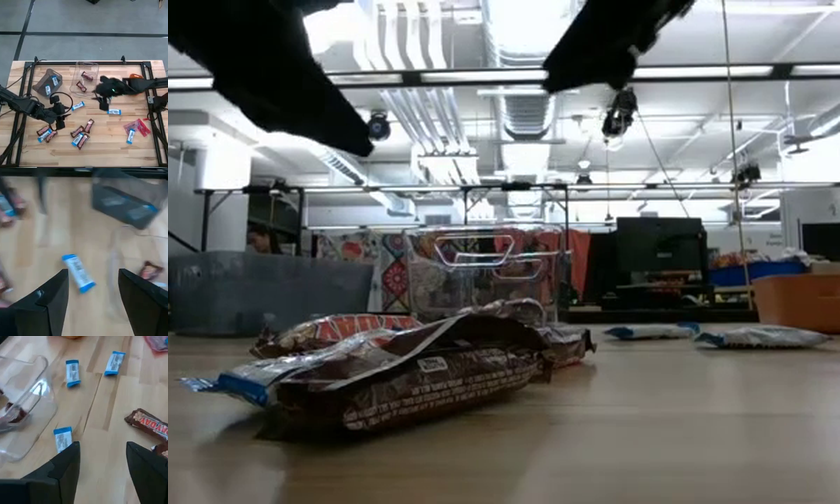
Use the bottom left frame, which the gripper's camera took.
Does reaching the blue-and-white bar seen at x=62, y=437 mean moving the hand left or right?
Left.
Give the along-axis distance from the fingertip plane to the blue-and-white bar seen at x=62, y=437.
5.7 in.
